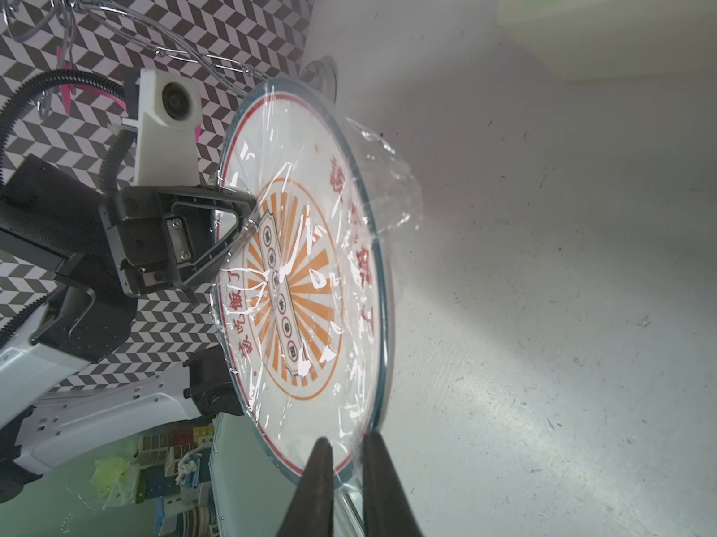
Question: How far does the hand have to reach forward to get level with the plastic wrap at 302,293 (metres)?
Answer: 0.071

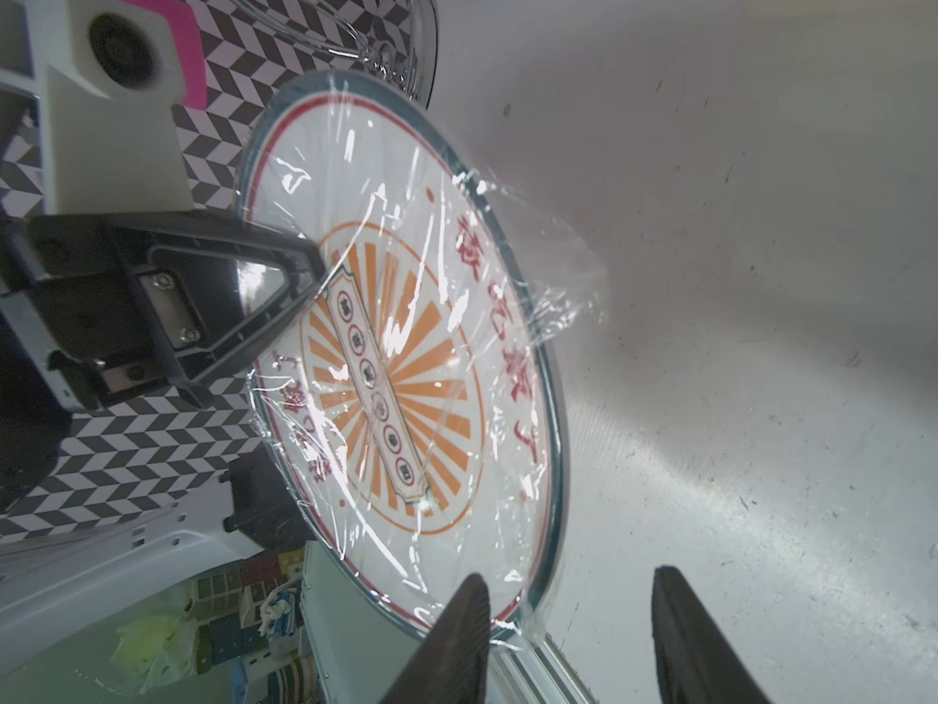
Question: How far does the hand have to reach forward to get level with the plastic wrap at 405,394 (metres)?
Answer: 0.062

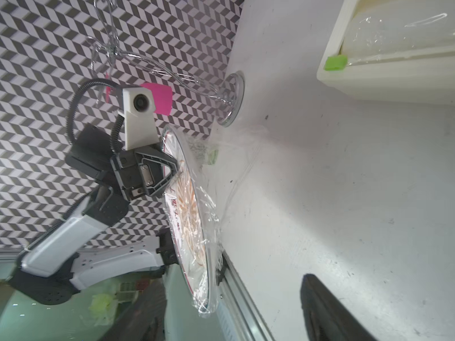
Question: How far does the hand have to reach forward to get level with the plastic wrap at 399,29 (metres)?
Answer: 0.110

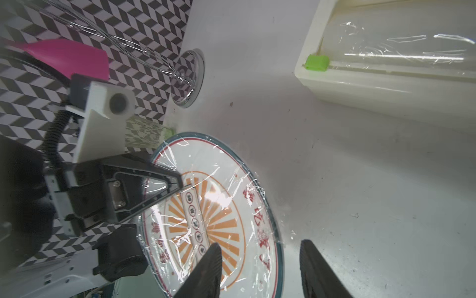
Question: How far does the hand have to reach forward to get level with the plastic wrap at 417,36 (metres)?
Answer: 0.076

